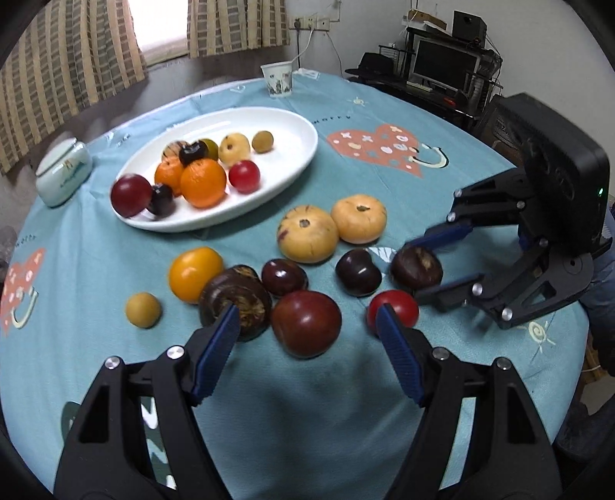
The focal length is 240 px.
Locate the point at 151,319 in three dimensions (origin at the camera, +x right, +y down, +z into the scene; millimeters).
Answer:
(-110, 54, 134)

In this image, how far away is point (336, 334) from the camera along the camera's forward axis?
0.122 metres

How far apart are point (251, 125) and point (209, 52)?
0.775 metres

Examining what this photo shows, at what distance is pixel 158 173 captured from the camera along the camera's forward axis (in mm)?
202

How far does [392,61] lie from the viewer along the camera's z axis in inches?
37.73

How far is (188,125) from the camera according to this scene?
30.1 cm

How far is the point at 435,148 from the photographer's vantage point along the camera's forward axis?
12.38 inches

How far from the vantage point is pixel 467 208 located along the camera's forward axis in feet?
0.509

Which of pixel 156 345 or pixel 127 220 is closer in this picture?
pixel 156 345

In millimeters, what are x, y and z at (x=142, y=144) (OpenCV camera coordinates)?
(-309, -187, 335)

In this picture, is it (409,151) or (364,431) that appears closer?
(364,431)

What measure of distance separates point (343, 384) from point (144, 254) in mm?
192

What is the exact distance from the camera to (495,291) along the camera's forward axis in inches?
4.26

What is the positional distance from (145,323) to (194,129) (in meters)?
0.296

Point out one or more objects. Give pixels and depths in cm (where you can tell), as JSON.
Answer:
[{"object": "lidded ceramic jar", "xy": [63, 173]}, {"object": "dark red plum", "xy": [306, 323], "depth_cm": 11.5}, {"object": "paper cup", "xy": [277, 79], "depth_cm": 42.1}, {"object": "white oval plate", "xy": [291, 126], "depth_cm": 28.6}, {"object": "orange fruit", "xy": [195, 272], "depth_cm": 13.8}]

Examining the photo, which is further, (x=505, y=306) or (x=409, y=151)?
(x=409, y=151)

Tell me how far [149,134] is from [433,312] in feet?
1.755

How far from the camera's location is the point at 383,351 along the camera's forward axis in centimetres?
13.3
